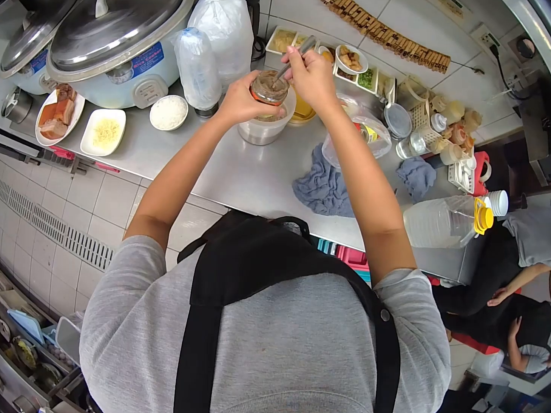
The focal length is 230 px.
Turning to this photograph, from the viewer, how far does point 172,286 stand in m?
0.206

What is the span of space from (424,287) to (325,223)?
403 mm

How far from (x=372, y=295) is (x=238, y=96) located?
14.82 inches

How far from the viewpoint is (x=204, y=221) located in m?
1.371

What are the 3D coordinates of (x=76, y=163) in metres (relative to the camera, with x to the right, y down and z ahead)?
(-1.263, -0.279, 1.061)

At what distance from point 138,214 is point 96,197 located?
133.6cm

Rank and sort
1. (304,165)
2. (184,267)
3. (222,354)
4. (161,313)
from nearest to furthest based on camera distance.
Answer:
(222,354) → (161,313) → (184,267) → (304,165)

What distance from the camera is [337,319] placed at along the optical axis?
20.5 centimetres

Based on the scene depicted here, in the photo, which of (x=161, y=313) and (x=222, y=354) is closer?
(x=222, y=354)

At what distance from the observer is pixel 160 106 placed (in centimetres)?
51.6

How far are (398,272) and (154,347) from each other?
0.287m

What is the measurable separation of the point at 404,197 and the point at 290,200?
398 millimetres

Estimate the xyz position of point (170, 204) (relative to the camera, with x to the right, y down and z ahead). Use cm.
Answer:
(-16.9, -0.3, 34.7)

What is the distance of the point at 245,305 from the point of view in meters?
0.204

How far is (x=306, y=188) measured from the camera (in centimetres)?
61.7

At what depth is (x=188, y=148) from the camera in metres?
0.355

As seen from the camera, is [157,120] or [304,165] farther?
[304,165]

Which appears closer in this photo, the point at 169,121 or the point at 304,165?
the point at 169,121

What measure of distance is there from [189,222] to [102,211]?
62.6 centimetres

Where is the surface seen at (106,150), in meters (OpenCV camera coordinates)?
(-0.486, -0.165, 0.529)

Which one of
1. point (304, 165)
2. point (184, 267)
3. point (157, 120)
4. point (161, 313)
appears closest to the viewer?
point (161, 313)

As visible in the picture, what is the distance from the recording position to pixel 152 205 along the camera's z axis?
0.330m

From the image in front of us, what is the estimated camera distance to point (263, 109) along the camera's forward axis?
392 mm
